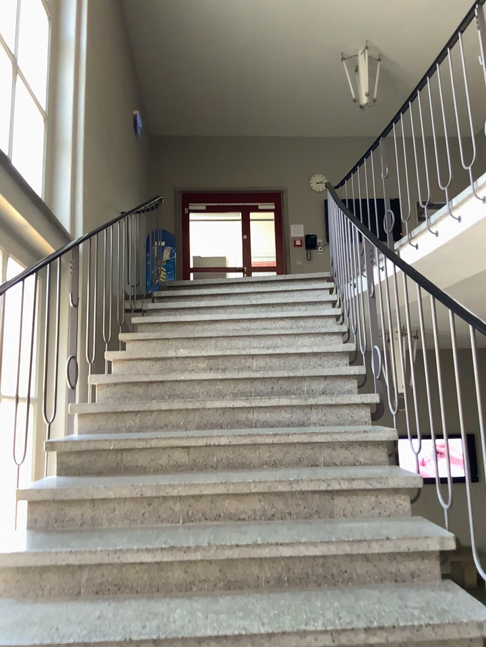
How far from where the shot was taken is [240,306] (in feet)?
14.3

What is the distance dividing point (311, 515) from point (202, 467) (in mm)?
575

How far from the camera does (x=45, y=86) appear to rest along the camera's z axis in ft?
12.8

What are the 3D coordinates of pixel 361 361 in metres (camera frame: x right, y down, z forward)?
(0.74, 0.28, 3.31)

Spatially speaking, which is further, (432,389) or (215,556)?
(432,389)

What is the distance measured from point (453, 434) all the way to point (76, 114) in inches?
145

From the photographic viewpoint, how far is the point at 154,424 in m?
2.78

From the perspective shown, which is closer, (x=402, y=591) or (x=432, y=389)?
(x=402, y=591)

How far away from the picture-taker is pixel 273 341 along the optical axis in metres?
3.70

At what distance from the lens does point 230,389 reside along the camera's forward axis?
302cm

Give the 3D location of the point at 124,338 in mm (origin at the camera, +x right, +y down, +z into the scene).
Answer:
(-834, 157, 3805)

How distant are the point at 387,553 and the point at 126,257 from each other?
3.47 m

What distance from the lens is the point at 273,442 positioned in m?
2.50

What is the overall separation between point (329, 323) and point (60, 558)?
8.67 ft

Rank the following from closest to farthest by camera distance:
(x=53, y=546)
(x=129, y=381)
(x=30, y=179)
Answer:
1. (x=53, y=546)
2. (x=129, y=381)
3. (x=30, y=179)

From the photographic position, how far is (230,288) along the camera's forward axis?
4.82 m

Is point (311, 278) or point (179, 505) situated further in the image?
point (311, 278)

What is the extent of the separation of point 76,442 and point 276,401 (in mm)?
1027

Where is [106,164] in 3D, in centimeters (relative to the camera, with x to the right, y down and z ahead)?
(-121, -136, 480)

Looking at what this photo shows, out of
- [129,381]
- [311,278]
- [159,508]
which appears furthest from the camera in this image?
[311,278]

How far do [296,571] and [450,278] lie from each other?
8.33 feet

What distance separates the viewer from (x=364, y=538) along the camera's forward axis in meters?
1.84

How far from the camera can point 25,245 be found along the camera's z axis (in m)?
3.16
